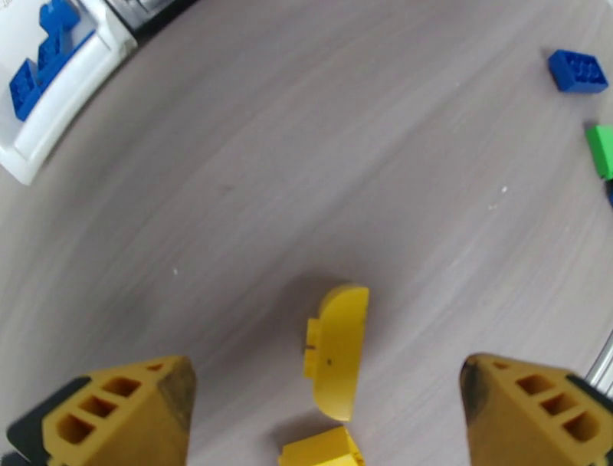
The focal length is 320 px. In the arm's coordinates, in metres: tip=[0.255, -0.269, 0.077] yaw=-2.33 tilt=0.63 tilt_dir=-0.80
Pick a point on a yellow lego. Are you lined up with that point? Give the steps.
Yellow lego: pixel (335, 336)
Going straight down, the gripper lands at: (324, 351)
Offset right in the picture ≈ 0.004 m
Offset up in the picture ≈ 0.007 m
Picture right, in the arm's axes = (cos(yaw), sin(yaw)) = (cos(-2.33), sin(-2.33)) = (-0.688, -0.725)
Picture up, in the arm's axes = (-sin(yaw), cos(yaw)) = (0.725, -0.688)
Move = offset right * picture right + offset up * picture up = 0.004 * (-0.688, -0.725) + 0.007 * (0.725, -0.688) = (0.002, -0.008) m
Target = tip + move = (0.255, -0.269) + (0.002, -0.008) = (0.257, -0.277) m
Distance to move = sqrt(0.002^2 + (-0.008)^2) = 0.008 m
Lined up (within 0.02 m)? 0.008 < 0.02, so yes
